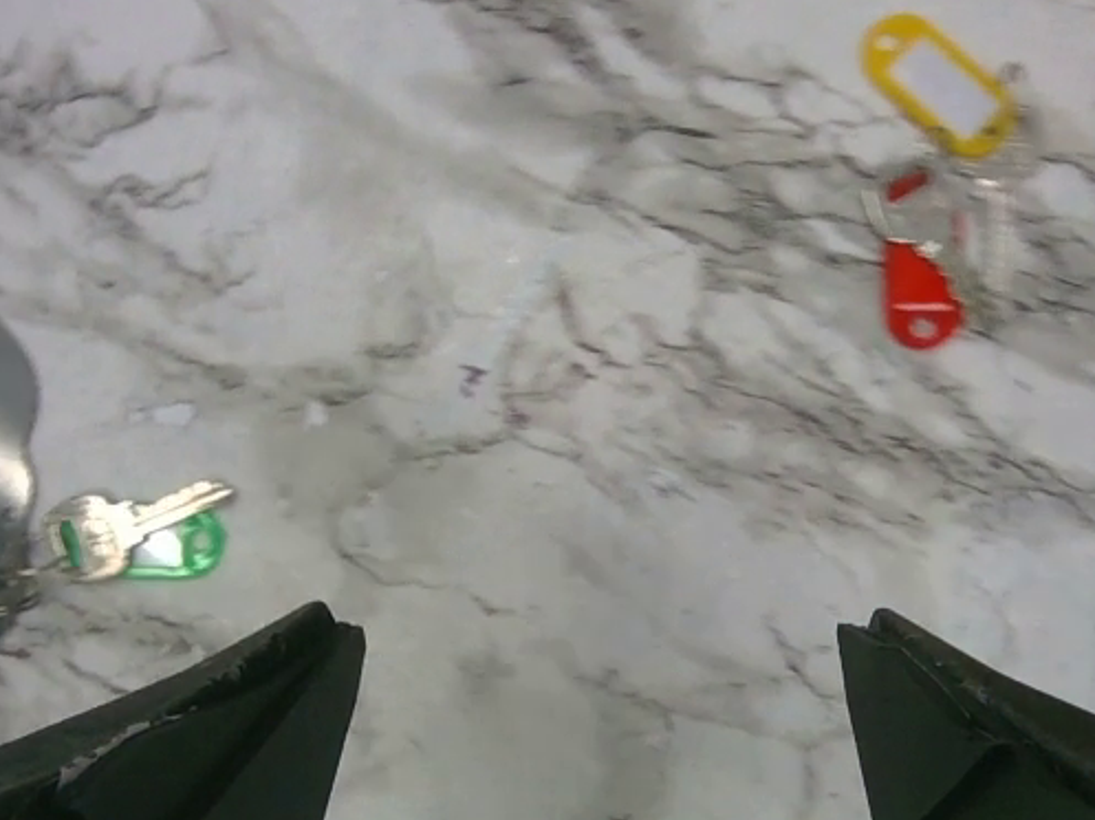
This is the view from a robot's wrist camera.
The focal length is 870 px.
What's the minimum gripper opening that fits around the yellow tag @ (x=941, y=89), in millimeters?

Approx. 24 mm.

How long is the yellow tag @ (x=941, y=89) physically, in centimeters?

Approx. 4.8 cm.

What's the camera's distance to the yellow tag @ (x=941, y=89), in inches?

Approx. 9.4 in.

